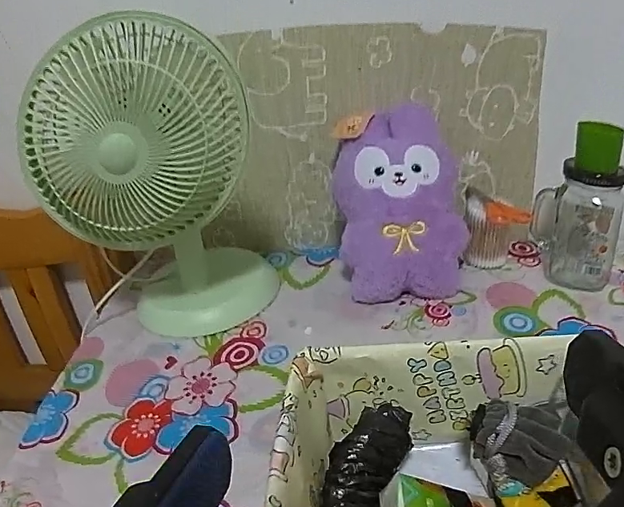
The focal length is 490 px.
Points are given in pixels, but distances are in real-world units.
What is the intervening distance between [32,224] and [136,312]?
242 mm

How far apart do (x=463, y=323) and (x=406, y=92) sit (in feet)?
0.924

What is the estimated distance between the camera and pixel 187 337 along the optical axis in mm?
506

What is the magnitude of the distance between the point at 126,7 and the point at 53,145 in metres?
0.257

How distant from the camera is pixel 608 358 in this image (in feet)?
0.264

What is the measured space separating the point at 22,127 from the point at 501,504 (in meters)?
0.473

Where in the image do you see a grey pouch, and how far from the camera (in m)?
(512, 440), 0.252 m

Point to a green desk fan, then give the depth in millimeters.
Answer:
(134, 155), 377 millimeters

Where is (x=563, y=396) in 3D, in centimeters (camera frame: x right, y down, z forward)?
(16.5, 9.6, 28.8)

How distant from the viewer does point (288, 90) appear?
573 mm

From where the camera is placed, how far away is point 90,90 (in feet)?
1.179

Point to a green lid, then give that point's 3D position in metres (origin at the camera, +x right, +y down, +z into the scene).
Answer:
(599, 146), at (0.284, -0.114, 0.430)

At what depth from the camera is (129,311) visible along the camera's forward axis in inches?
22.25

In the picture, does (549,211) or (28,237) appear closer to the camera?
(549,211)

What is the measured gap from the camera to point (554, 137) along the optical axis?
560 mm

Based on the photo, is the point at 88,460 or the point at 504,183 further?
the point at 504,183

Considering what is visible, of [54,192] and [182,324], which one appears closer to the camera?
[54,192]

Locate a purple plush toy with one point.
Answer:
[398, 203]

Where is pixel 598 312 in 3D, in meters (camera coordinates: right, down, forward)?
(0.299, 0.061, 0.452)

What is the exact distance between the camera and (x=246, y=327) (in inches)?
20.20

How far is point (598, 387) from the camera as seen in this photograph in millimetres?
81
